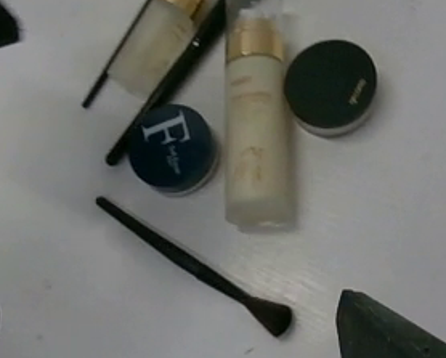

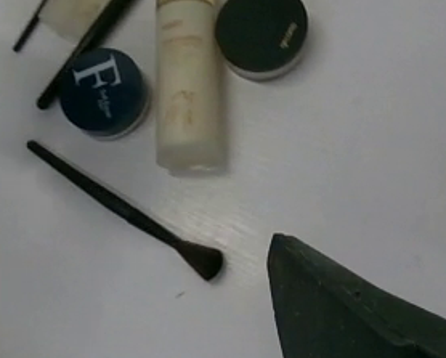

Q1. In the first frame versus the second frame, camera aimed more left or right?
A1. Left

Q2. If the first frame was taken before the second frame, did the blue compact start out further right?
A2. Yes

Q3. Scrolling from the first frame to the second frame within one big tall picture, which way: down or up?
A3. Down

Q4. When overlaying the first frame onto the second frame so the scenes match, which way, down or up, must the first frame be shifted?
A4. Up

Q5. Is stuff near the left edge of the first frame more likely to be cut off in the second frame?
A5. Yes

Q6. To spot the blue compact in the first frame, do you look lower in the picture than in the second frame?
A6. Yes

